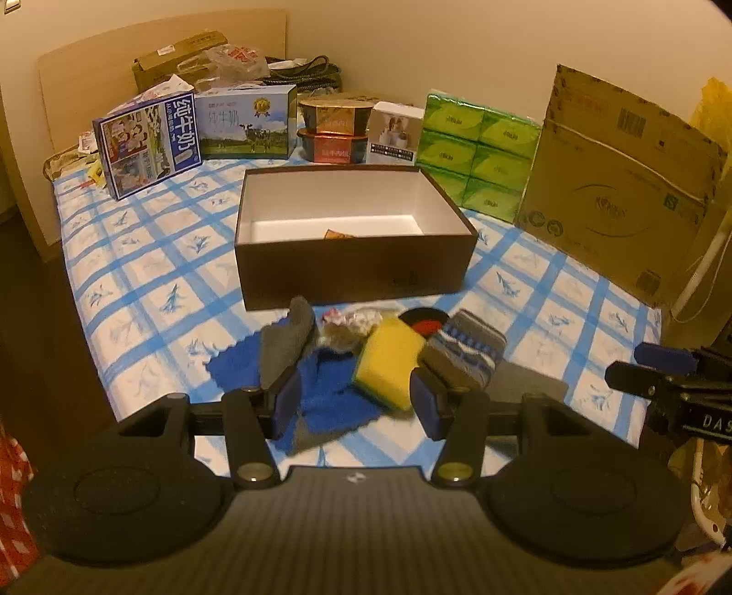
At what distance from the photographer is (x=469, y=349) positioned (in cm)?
42.0

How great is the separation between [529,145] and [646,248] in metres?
0.342

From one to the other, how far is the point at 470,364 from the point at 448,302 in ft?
0.507

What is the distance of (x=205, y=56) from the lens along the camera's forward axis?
1039 millimetres

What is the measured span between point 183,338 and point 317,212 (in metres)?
0.363

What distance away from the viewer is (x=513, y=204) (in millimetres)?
719

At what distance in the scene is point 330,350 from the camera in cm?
38.8

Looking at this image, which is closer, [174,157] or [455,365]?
[455,365]

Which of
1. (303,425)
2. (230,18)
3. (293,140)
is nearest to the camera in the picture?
(303,425)

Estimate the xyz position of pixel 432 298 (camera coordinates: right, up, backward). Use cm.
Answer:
(12.2, -1.2, -53.6)

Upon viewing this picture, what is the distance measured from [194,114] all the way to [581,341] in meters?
1.043

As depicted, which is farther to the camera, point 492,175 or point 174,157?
point 174,157

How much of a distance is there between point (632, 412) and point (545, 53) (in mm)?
1135

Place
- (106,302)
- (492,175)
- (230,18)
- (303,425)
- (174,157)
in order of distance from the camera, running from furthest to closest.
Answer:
(230,18) → (174,157) → (492,175) → (106,302) → (303,425)

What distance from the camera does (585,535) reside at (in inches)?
1.38

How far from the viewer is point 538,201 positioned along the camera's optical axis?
0.672 m

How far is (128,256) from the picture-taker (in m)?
0.549

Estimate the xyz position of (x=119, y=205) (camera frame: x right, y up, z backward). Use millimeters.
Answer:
(-596, 213, -689)

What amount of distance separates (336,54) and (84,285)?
60.96 inches

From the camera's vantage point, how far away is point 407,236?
44.7 centimetres

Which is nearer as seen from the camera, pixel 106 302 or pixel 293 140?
pixel 106 302

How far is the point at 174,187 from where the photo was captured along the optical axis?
30.00 inches

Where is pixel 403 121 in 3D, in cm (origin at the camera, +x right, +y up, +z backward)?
(11.3, 40.2, -73.6)
